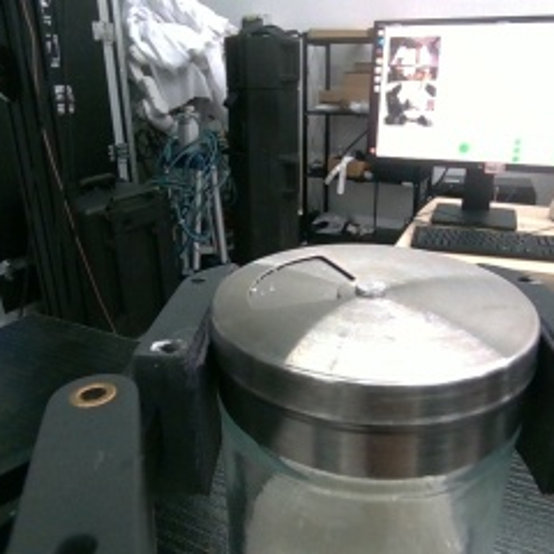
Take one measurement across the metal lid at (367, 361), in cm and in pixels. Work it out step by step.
Real size ~ 4.6 cm
Edge pixels: (218, 361), (534, 361)
Size in the image = 534 - 218 = 316 px
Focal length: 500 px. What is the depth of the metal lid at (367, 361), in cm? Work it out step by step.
Depth = focal length * real size / size in the image = 500 * 4.6 / 316 = 7.3 cm
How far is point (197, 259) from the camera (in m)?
2.302
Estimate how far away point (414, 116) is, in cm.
131.3
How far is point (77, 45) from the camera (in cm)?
200.5
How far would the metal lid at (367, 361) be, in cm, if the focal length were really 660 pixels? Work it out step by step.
Depth = focal length * real size / size in the image = 660 * 4.6 / 316 = 9.6 cm
